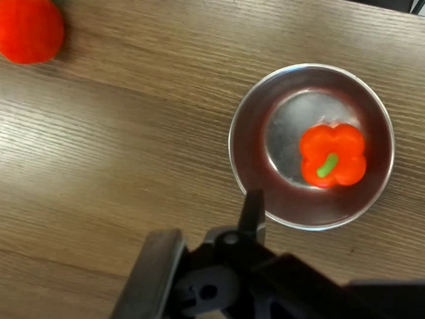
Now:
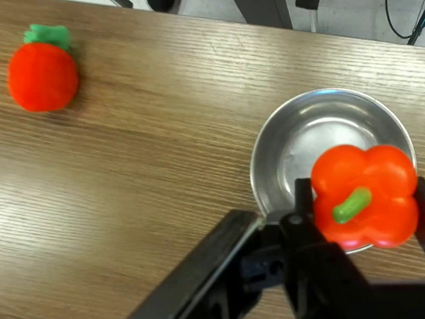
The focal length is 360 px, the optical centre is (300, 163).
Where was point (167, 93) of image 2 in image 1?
[156, 49]
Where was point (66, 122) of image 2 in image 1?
[54, 73]
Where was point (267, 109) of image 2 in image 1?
[258, 74]
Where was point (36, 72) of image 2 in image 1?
[18, 21]
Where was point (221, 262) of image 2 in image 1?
on the gripper
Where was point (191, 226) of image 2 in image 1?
[181, 186]
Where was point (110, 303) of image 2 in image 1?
[106, 249]
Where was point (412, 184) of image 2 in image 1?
moved
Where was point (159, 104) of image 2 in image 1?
[148, 61]
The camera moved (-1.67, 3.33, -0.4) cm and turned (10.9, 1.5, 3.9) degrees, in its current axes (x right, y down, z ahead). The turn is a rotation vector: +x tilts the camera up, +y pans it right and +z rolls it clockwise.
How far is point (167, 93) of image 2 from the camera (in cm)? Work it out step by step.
Match in image 1: (156, 49)
Lens distortion: small
Without the rotation = (156, 49) rotated by (-10.9, -1.5, -3.9) degrees = (146, 130)
Parallax in y = 130 - 93 = 37 px
Pixels from centre = 130 - 163 = -33 px
Depth = (focal length × move down - pixels from centre × move ahead) / parallax = (360 × 3.33 - (-33) × (-0.4)) / 37 = (1198.8 - 13.2) / 37 = 1185.6 / 37 = 32.0 cm
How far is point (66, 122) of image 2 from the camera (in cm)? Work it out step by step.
Match in image 1: (54, 73)
Lens distortion: small
Without the rotation = (54, 73) rotated by (-10.9, -1.5, -3.9) degrees = (43, 159)
Parallax in y = 159 - 122 = 37 px
Pixels from centre = 159 - 163 = -4 px
Depth = (focal length × move down - pixels from centre × move ahead) / parallax = (360 × 3.33 - (-4) × (-0.4)) / 37 = (1198.8 - 1.6) / 37 = 1197.2 / 37 = 32.4 cm
